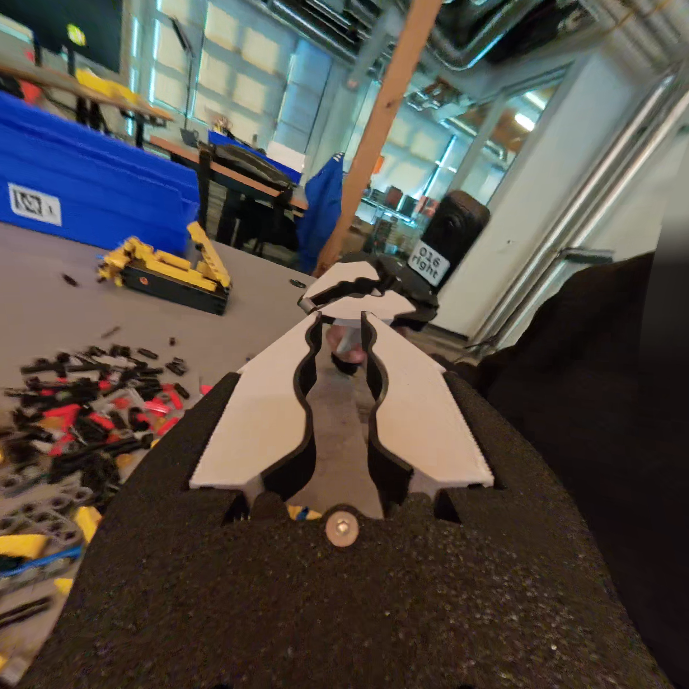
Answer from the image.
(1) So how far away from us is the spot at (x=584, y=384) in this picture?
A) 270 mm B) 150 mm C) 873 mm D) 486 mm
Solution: A) 270 mm
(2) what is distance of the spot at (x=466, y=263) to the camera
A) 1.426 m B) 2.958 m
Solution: B) 2.958 m
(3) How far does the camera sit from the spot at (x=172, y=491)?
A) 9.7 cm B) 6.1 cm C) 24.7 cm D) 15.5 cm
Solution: B) 6.1 cm
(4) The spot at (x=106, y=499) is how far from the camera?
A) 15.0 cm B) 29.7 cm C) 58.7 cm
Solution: A) 15.0 cm
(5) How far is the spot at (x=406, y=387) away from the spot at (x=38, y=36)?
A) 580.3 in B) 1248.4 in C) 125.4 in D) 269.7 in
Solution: D) 269.7 in
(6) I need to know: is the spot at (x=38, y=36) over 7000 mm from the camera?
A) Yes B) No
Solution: B) No
